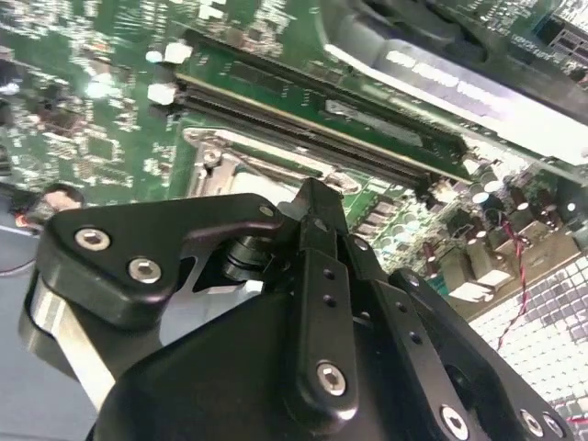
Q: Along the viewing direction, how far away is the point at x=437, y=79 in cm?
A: Roughly 9.1cm
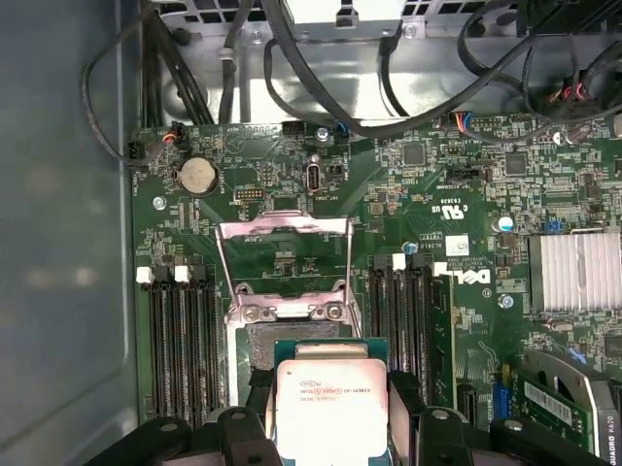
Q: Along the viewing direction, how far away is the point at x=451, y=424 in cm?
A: Roughly 10.4cm
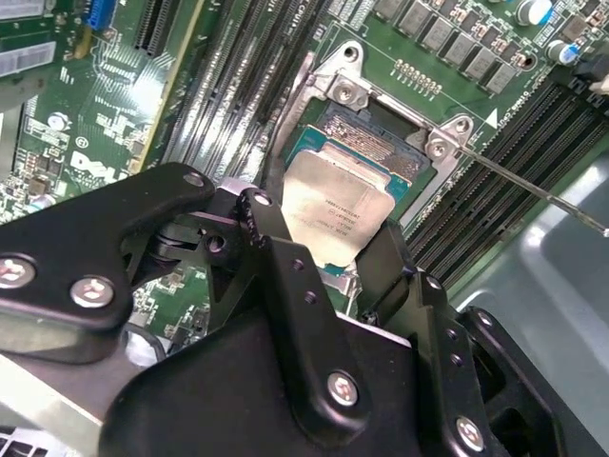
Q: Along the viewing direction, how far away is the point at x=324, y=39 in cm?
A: Roughly 14.3cm
